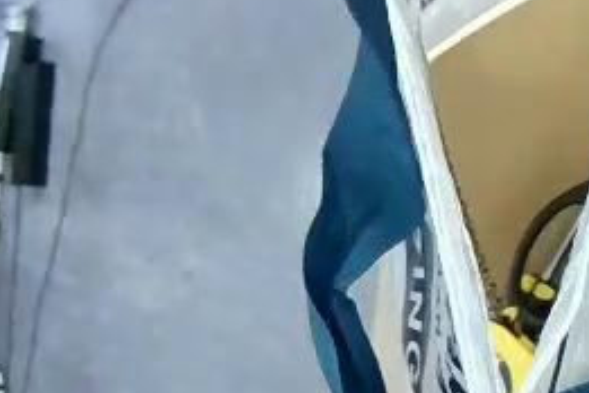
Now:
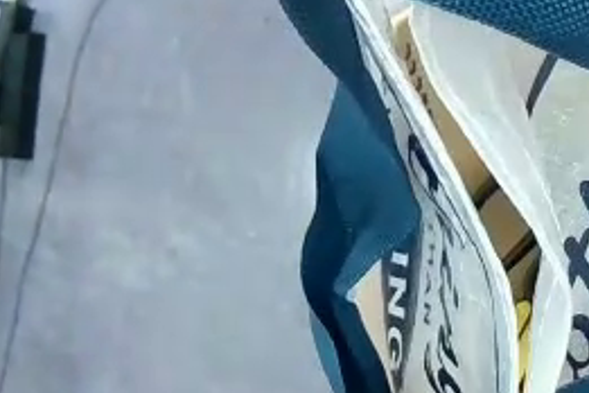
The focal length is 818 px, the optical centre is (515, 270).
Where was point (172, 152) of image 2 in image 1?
[184, 177]
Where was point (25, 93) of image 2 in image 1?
[37, 121]
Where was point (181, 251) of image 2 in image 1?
[195, 273]
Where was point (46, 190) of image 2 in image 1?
[60, 216]
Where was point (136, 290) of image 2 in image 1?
[152, 312]
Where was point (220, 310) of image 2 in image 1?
[235, 330]
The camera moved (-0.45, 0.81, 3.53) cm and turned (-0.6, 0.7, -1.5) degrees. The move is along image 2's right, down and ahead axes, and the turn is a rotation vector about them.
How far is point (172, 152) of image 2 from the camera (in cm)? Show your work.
In image 1: (184, 177)
Lens distortion: too large to triangulate
Estimated depth ≈ 141.3 cm
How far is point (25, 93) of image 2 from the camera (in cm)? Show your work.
In image 1: (37, 121)
Lens distortion: too large to triangulate
Estimated depth ≈ 150.0 cm
